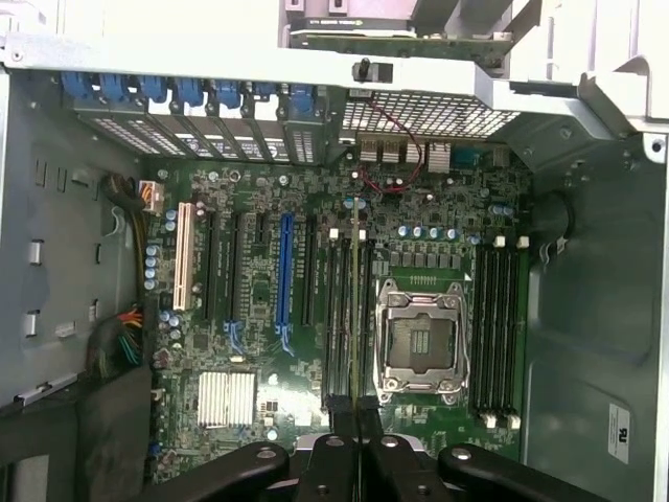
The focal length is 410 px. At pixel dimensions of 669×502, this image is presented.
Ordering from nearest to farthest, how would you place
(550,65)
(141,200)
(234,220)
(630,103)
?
1. (630,103)
2. (141,200)
3. (234,220)
4. (550,65)

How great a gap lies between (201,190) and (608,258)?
0.983ft

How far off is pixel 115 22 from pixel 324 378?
1.177ft

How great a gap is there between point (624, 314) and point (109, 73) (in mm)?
304

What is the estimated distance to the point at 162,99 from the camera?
229mm

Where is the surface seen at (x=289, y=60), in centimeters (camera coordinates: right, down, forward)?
(-2.1, -9.3, 19.5)

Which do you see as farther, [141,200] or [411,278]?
[411,278]

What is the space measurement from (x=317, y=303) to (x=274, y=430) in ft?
0.363

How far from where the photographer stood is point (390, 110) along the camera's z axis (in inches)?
10.33

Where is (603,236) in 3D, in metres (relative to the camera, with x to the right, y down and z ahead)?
(0.171, -0.012, 0.258)

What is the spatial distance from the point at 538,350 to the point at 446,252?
109 millimetres

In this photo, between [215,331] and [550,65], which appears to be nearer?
[215,331]

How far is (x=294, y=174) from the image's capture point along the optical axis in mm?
345

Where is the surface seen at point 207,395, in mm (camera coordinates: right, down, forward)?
(-102, 113, 332)

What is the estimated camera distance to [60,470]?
0.709ft

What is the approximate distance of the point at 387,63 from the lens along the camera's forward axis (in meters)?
0.197

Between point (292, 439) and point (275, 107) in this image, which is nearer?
point (275, 107)

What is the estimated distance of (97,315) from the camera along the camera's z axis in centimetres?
28.3

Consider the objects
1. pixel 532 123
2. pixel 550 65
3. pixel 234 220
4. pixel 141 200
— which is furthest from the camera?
pixel 550 65

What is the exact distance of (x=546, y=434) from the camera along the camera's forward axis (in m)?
0.315

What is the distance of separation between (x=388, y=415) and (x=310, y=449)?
257 millimetres

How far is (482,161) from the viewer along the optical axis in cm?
34.7

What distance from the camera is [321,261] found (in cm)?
34.4
